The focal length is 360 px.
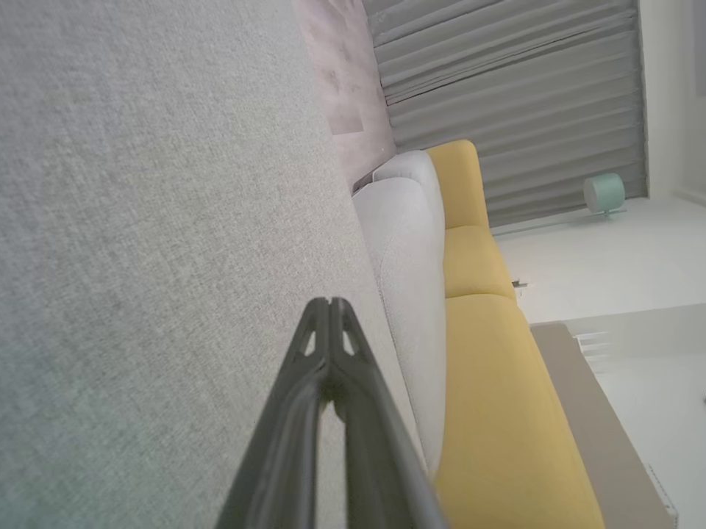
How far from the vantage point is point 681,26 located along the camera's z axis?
2793mm

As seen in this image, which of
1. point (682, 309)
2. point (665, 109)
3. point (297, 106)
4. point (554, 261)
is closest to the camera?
point (297, 106)

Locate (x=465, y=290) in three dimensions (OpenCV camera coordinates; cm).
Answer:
(54.5, 12.9, 179.7)

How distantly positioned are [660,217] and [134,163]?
3.592 meters

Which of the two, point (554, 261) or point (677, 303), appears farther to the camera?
point (554, 261)

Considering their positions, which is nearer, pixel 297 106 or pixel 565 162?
pixel 297 106

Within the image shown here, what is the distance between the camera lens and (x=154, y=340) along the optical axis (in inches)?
4.92

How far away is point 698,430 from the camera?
55.96 inches

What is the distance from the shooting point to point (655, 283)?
1982mm

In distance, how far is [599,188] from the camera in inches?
113.10

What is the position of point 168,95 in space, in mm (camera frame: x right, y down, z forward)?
(-81, -74, 154)

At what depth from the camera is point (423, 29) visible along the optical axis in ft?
10.436

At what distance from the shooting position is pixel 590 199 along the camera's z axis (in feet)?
9.713

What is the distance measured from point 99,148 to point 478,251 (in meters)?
2.277

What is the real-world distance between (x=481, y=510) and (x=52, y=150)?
964 millimetres

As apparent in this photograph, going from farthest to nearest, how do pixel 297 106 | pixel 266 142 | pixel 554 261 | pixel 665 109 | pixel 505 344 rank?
1. pixel 665 109
2. pixel 554 261
3. pixel 505 344
4. pixel 297 106
5. pixel 266 142

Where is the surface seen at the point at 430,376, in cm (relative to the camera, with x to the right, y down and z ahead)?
(16.9, 24.6, 78.9)

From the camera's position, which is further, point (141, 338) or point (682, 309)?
point (682, 309)

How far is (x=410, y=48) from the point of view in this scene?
3245 mm

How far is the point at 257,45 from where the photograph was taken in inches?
9.76

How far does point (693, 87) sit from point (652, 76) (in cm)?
29.4

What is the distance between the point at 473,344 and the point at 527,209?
2.623 metres

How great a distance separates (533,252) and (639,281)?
815 mm
